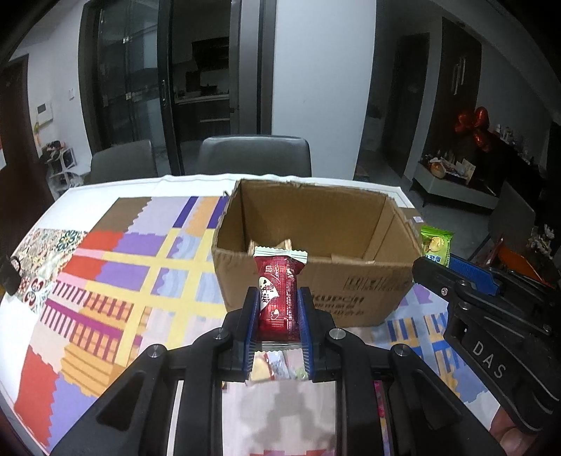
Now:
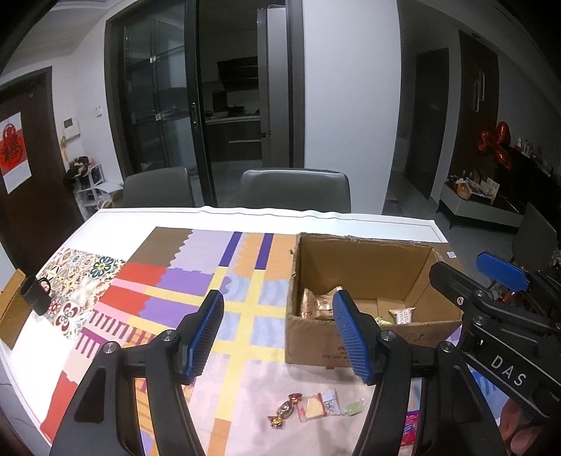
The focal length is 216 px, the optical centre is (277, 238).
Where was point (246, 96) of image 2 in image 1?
[220, 75]
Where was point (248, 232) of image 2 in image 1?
[205, 195]
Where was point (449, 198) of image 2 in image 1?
[423, 177]
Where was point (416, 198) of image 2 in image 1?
[389, 175]
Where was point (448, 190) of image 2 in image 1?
[422, 169]
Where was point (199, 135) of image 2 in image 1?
[168, 112]
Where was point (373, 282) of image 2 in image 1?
[325, 235]
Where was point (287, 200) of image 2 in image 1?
[246, 165]
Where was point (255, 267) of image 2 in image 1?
[207, 226]
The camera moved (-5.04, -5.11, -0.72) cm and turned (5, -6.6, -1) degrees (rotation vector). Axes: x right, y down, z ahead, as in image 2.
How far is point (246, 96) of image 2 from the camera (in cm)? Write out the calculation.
In image 1: (220, 75)
Lens distortion: too large to triangulate
Depth by eye ≈ 293.5 cm
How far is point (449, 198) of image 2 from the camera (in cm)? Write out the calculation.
In image 1: (423, 177)
Lens distortion: too large to triangulate
Depth by eye ≈ 178.0 cm
